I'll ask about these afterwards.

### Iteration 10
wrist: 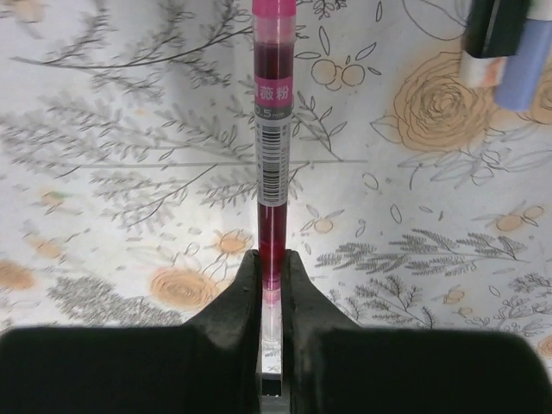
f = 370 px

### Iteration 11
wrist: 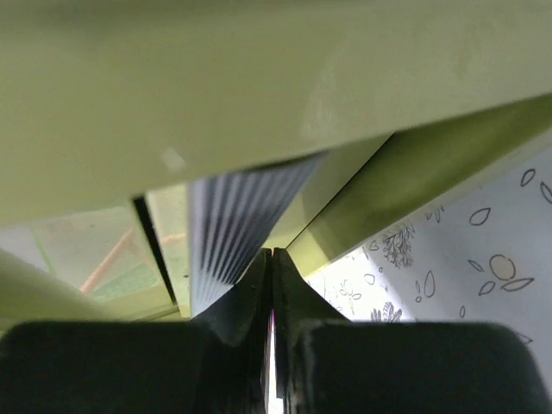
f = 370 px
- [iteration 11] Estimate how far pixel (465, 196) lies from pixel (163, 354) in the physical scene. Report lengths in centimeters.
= 9.4
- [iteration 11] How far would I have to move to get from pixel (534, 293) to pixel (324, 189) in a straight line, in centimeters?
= 7.0
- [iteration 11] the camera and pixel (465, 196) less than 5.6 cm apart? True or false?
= false
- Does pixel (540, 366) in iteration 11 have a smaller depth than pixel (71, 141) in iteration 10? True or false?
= true
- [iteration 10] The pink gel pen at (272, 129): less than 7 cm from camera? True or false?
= false
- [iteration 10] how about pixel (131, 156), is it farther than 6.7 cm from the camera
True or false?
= true
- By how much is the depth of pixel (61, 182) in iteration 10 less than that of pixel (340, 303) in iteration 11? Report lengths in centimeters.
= 2.8
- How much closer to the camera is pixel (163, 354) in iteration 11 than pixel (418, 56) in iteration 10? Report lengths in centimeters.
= 9.6
